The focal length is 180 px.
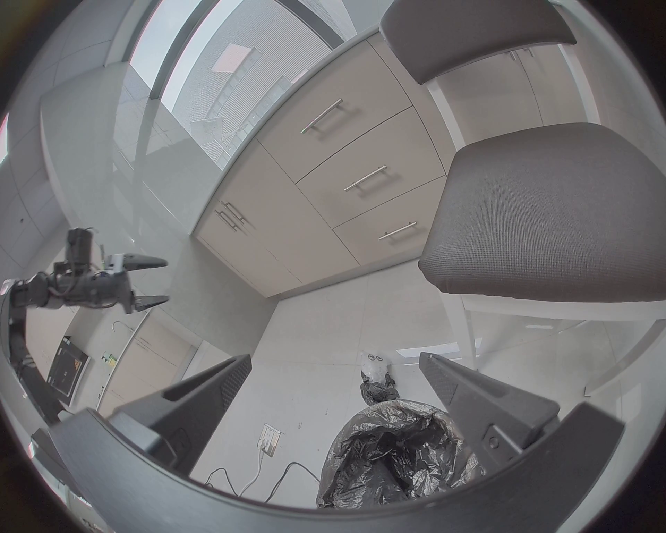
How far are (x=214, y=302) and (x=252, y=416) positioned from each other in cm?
66.8

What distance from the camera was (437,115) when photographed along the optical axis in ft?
1.14

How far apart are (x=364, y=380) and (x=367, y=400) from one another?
7.0cm

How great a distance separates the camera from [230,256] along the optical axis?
100.8 cm

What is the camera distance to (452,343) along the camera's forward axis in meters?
0.45

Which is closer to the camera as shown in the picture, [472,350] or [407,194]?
[472,350]

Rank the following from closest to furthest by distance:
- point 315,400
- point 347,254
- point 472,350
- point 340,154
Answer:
point 472,350 → point 340,154 → point 315,400 → point 347,254

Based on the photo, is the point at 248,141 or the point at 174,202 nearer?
the point at 248,141

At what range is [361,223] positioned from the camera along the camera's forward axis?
0.66 metres

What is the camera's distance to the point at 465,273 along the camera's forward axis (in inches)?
4.99

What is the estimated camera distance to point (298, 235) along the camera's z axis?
772mm

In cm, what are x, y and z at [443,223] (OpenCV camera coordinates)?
(11.9, -4.6, 17.2)

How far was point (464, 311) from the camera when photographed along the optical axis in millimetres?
189

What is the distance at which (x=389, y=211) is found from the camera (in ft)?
1.97

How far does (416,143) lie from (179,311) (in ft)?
4.17

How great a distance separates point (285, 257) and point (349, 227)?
0.39 m

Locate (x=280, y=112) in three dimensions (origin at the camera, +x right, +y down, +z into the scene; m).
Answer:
(-0.159, -0.468, 0.430)

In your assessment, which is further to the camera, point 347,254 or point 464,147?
point 347,254

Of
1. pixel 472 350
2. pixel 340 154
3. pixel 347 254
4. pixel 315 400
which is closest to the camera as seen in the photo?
pixel 472 350

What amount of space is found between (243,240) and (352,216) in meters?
0.59

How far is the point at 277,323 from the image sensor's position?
1.13 meters

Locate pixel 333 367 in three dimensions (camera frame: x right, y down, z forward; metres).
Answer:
(0.003, 0.393, 0.652)

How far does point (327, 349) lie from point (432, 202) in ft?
2.29
